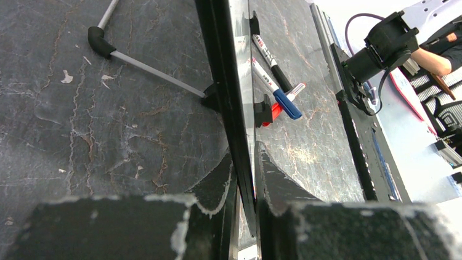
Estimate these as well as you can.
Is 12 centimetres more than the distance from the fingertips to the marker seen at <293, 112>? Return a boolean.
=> False
